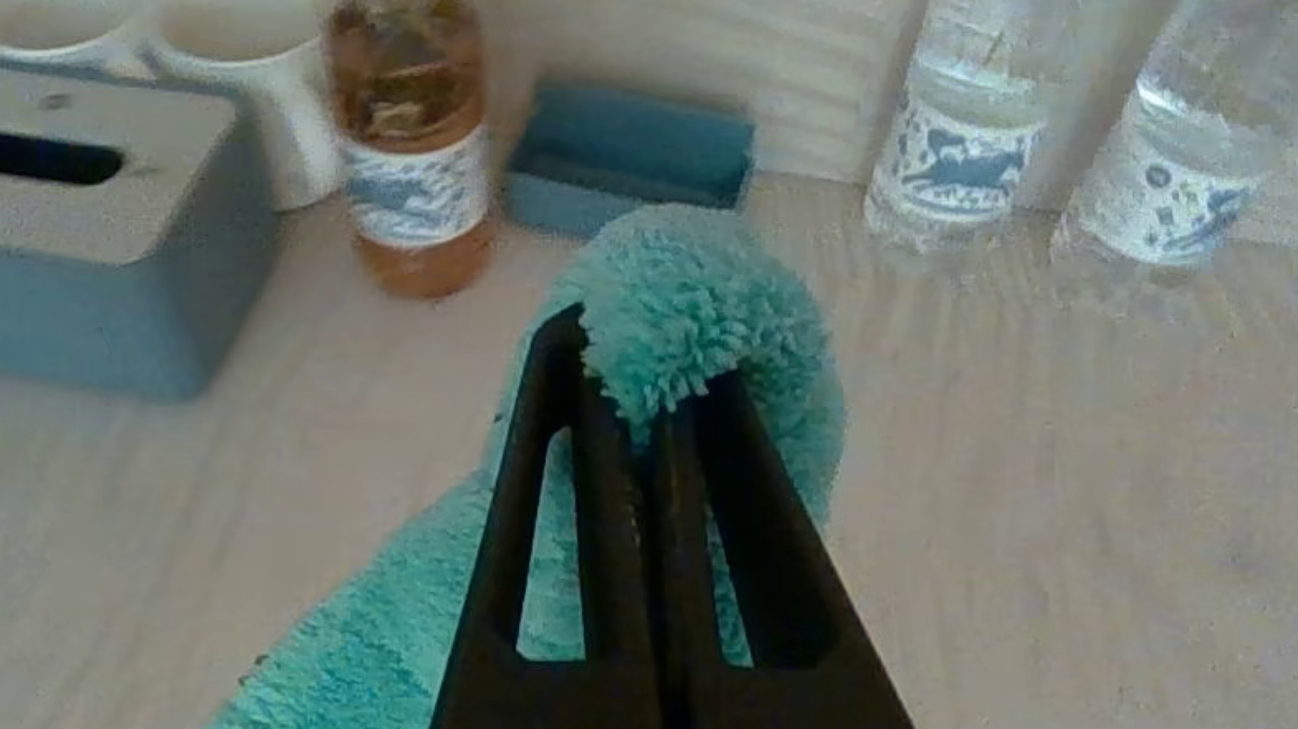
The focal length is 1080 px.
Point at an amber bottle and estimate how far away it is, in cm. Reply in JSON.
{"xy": [410, 121], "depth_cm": 43.0}
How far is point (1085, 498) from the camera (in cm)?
43.4
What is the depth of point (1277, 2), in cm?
38.5
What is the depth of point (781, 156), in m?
0.540
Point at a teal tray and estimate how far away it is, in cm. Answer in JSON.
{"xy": [624, 161], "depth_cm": 52.6}
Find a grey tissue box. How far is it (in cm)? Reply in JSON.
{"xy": [28, 219], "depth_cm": 41.5}
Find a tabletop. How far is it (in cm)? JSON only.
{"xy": [1206, 566], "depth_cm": 41.4}
